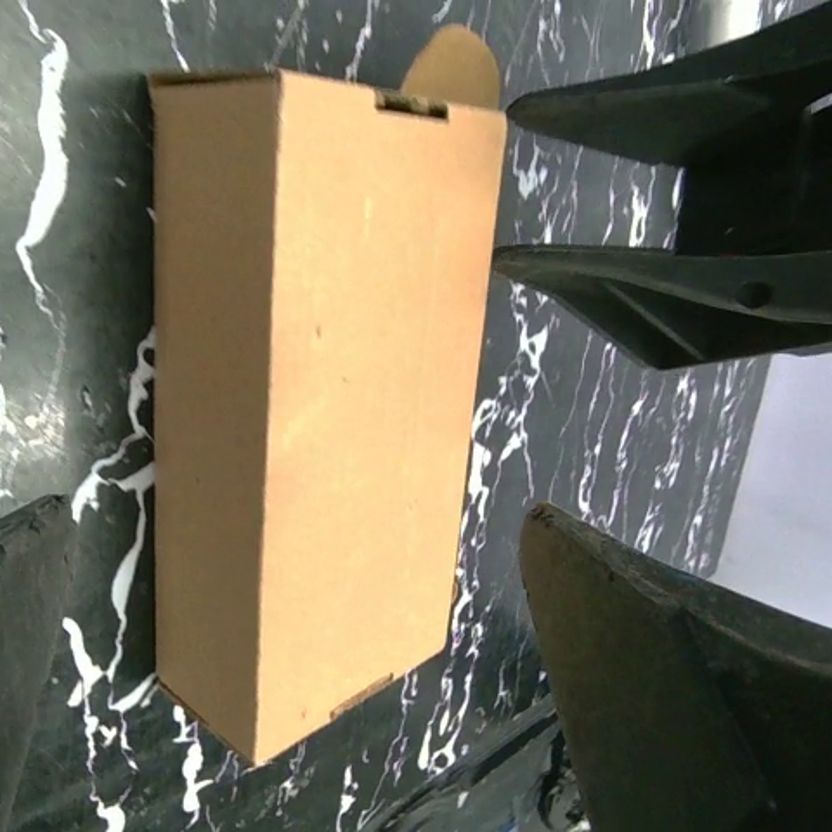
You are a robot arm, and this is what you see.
lens-to-brown corrugated cardboard box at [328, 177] distance ... 17.2 cm.
lateral move to align with the brown corrugated cardboard box ... 0.7 cm to the right.
